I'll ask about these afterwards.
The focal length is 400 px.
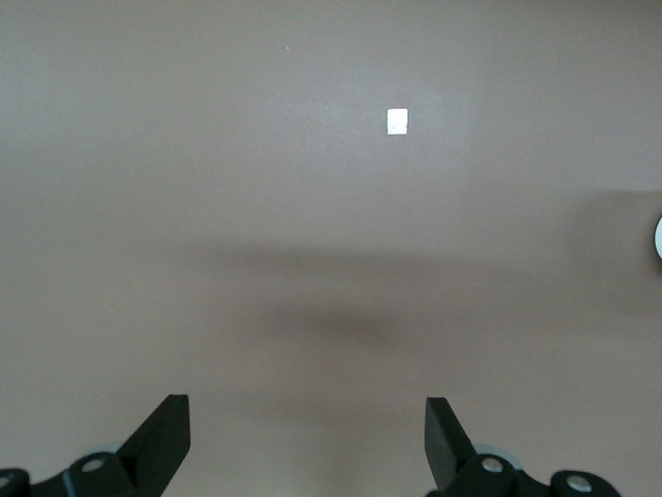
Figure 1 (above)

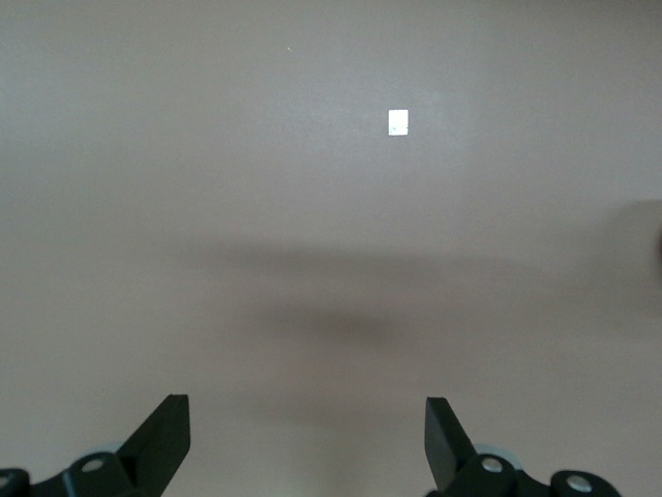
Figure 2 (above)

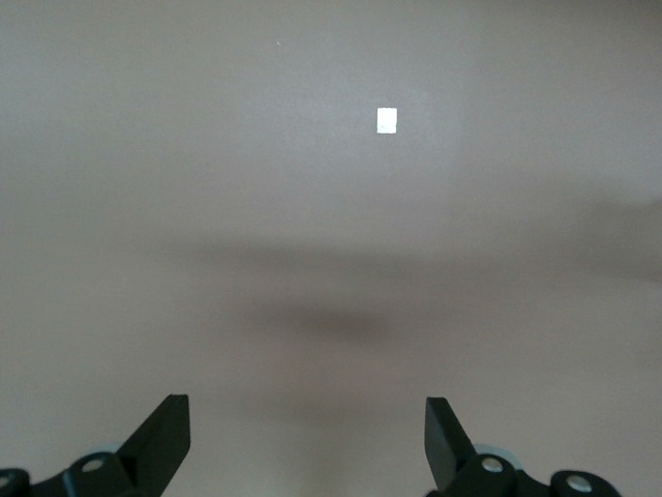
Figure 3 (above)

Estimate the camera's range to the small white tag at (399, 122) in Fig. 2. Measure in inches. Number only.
19.7
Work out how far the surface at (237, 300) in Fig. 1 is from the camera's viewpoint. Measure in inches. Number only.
21.9
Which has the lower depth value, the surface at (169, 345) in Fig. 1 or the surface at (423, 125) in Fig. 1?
surface at (423, 125) in Fig. 1
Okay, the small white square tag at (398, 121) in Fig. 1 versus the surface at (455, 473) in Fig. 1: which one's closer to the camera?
surface at (455, 473) in Fig. 1
